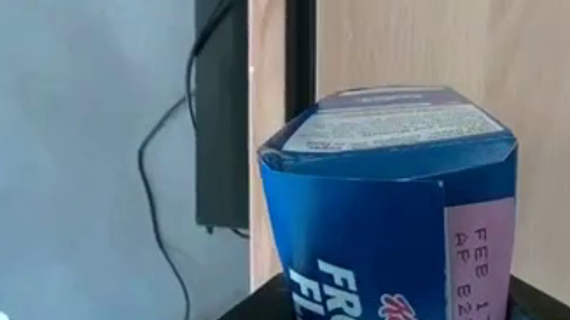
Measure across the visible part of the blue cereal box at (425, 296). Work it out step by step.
Real span ≈ 3.4 cm
Endpoints: (292, 298), (505, 296)
Apparent span = √((505 − 292)² + (298 − 296)²) = 213 px
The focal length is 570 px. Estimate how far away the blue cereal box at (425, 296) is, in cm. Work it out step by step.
Depth = focal length × real span / apparent span = 570 × 3.4 / 213 = 9.1 cm
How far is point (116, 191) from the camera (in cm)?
130.1
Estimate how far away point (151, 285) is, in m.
1.327
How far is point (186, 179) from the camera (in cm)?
125.8
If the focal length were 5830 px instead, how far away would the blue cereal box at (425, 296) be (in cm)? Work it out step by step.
Depth = focal length × real span / apparent span = 5830 × 3.4 / 213 = 93.1 cm
